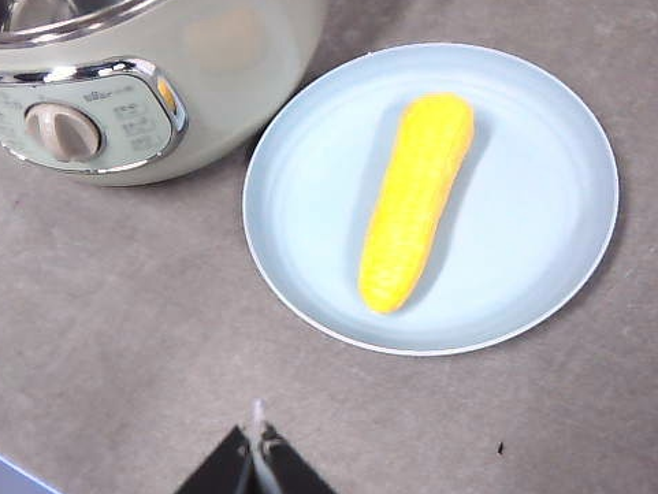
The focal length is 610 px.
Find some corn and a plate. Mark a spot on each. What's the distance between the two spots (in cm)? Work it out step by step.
Corn: at (415, 197), depth ≈ 33.0 cm
Plate: at (545, 226), depth ≈ 34.5 cm
Gap in the image plane ≈ 7.7 cm
Depth gap = 34.5 - 33.0 = 1.5 cm
Distance = sqrt(gap in the image plane^2 + depth gap^2) = sqrt(7.7^2 + 1.5^2) = 7.8 cm
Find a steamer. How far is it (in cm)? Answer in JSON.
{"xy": [108, 89], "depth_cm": 31.3}
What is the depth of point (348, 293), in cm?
35.4
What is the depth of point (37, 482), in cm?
36.1
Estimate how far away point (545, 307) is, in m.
0.317
